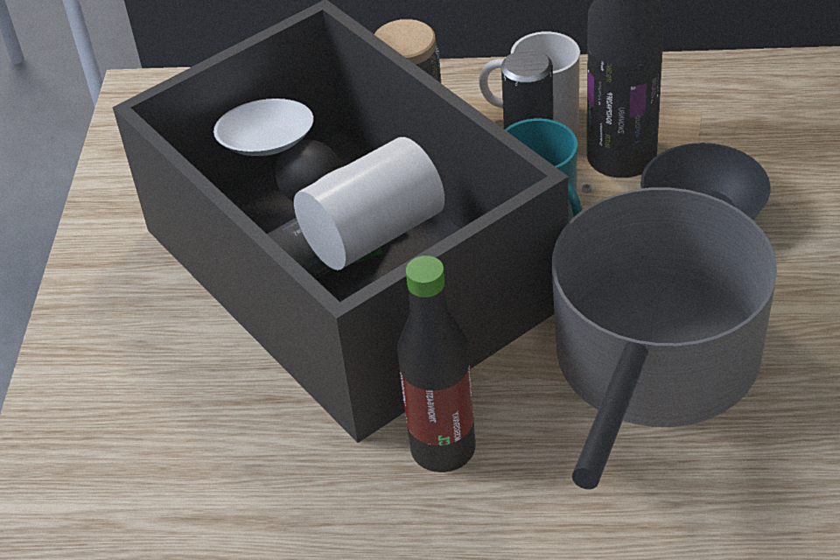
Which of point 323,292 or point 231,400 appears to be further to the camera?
point 231,400

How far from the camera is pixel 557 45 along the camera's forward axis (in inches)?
63.52

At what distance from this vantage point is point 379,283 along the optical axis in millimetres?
1257

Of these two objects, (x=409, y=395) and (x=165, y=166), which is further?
(x=165, y=166)

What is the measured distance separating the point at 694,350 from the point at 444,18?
77.5 cm

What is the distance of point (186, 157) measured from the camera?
5.036ft

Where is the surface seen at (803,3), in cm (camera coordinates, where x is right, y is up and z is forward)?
(48.3, 34.8, 185.4)

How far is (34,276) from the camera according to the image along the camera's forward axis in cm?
262.7

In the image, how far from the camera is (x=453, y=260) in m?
1.293

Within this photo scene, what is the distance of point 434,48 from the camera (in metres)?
1.547

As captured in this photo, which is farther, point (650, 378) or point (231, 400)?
point (231, 400)

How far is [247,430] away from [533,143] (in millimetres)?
414

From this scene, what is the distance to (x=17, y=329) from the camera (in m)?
2.540

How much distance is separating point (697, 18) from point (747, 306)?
58.7 cm

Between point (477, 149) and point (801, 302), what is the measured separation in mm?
350

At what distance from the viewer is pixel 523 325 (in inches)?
56.06

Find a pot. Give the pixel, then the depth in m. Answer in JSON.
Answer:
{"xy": [659, 296], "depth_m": 1.448}

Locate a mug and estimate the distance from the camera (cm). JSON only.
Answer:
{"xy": [369, 202], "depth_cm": 130.9}

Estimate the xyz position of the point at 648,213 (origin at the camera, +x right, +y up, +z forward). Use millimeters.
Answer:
(219, 64, 1414)
